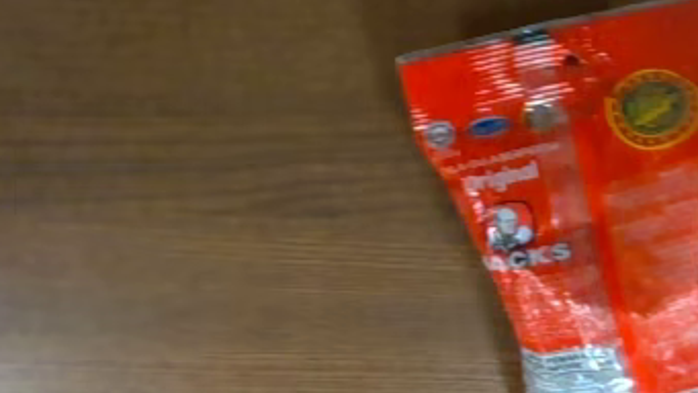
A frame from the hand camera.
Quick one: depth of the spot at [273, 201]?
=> about 257 mm
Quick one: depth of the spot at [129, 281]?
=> about 264 mm
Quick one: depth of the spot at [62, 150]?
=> about 257 mm
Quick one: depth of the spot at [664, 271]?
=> about 196 mm
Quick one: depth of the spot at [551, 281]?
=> about 213 mm
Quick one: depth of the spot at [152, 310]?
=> about 265 mm
